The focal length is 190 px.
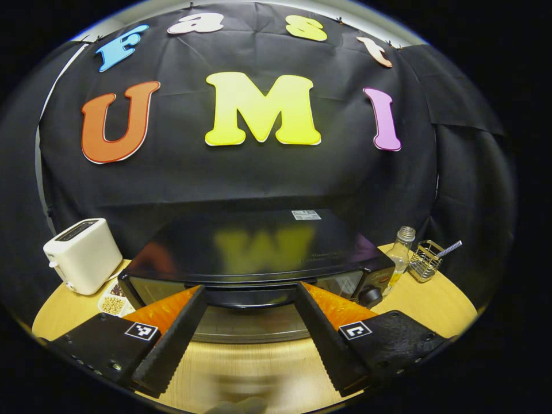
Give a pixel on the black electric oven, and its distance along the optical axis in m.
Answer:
(255, 244), 0.216 m

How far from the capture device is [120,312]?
0.200m

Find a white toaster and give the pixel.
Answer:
[82,253]

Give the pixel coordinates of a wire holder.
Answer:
(428, 260)

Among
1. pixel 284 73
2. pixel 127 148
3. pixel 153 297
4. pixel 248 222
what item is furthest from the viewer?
pixel 284 73

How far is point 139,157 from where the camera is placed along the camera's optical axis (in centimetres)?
38.7

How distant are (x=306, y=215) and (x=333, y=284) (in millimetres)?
162

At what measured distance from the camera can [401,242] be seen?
0.898ft

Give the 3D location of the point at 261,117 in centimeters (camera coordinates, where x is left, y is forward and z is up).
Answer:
(3.4, 45.9, 28.7)

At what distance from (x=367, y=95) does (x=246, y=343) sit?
871mm

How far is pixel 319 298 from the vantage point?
0.374 feet

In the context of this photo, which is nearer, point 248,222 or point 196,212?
point 248,222

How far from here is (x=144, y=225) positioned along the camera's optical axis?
0.433 m

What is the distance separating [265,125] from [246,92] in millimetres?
133

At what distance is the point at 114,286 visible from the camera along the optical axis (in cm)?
26.3

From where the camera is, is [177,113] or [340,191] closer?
[177,113]

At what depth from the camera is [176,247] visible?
0.198 m

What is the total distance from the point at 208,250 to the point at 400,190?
0.758m

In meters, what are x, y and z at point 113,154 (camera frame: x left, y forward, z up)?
(0.461, 0.355, 0.180)

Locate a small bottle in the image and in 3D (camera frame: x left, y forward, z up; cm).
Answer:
(401, 250), at (-23.6, 27.4, -8.8)

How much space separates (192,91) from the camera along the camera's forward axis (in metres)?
0.387
